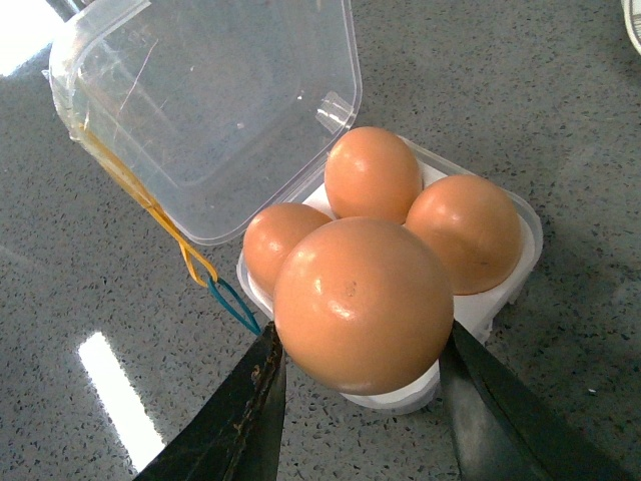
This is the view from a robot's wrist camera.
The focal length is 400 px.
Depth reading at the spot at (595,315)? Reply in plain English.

Its depth is about 6.1 inches.

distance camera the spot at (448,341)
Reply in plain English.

3.5 inches, roughly.

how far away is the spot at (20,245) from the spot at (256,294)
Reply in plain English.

Around 9.3 inches, point to point.

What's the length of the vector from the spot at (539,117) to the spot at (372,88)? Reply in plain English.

About 4.1 inches apart.

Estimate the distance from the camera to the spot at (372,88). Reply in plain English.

10.3 inches or so.

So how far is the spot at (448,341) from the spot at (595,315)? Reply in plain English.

Looks like 4.1 inches.

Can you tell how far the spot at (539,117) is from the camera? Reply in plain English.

The depth is 8.2 inches.

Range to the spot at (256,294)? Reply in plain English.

The camera is 6.4 inches from the spot at (256,294).

